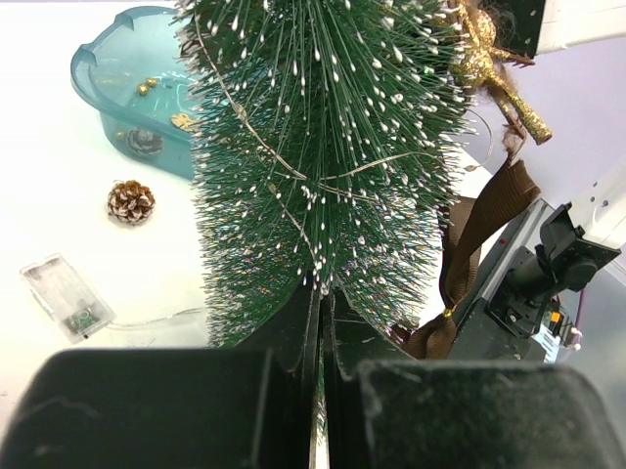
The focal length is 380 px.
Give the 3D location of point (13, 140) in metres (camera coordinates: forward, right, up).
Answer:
(0.399, -0.322, 0.101)

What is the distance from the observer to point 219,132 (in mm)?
122

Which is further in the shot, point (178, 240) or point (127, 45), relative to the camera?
point (127, 45)

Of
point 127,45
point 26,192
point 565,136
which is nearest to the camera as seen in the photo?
point 26,192

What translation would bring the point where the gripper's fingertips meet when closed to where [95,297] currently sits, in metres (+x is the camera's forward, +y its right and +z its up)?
(0.188, -0.199, -0.036)

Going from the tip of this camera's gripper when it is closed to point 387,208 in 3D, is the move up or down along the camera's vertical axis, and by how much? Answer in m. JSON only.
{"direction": "up", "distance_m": 0.028}

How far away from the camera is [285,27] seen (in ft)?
0.345

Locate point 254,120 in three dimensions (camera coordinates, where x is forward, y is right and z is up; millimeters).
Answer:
(119, -20, 36)

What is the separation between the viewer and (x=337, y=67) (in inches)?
4.26

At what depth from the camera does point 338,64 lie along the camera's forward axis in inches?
4.25

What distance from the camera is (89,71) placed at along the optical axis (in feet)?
1.303

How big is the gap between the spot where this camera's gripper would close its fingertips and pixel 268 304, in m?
0.022

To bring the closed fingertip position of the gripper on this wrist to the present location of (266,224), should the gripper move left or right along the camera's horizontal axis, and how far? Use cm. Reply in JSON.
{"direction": "left", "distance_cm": 1.9}

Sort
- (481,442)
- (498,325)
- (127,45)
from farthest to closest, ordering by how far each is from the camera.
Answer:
(498,325)
(127,45)
(481,442)

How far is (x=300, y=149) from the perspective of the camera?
0.398 ft

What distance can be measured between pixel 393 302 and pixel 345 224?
44 mm

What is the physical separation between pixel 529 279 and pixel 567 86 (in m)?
0.397

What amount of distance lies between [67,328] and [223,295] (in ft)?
0.784

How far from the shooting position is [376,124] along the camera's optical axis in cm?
11.8

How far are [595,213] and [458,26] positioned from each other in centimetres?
44.2

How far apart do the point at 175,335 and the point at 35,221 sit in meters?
0.173

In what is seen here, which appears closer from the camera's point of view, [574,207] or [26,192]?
[26,192]

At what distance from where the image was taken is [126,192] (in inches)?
14.93

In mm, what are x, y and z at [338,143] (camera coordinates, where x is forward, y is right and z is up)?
(119, 6, 29)

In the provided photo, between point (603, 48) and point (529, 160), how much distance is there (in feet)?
0.740

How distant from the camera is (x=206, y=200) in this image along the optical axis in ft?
0.445
